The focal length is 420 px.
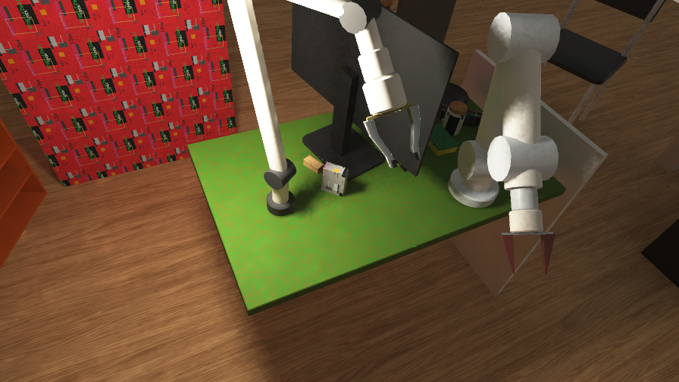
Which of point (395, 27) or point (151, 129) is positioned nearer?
point (395, 27)

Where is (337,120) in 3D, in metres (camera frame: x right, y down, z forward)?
(-0.005, -0.197, 1.173)

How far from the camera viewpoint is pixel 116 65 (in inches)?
65.57

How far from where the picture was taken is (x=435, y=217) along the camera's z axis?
113.7 centimetres

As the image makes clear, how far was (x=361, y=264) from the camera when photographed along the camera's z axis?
1.01 metres

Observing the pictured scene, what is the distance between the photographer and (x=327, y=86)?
1.19m

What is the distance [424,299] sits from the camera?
69.09 inches

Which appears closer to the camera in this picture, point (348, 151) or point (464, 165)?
point (464, 165)

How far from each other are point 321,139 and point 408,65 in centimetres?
44.4

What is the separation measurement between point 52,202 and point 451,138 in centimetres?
175.0

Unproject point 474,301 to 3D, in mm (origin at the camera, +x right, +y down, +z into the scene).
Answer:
(569, 464, 1771)

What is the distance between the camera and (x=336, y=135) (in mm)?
1213

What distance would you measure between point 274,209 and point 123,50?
3.495 feet

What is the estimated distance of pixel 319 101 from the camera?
8.464 feet

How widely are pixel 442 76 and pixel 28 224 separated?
1.85m

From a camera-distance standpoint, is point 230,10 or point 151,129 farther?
point 151,129

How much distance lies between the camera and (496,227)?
1.66 meters

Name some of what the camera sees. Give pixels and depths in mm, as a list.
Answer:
- block (313, 164): 1192 mm
- sponge (442, 141): 1307 mm
- box (334, 179): 1112 mm
- jar (455, 117): 1312 mm
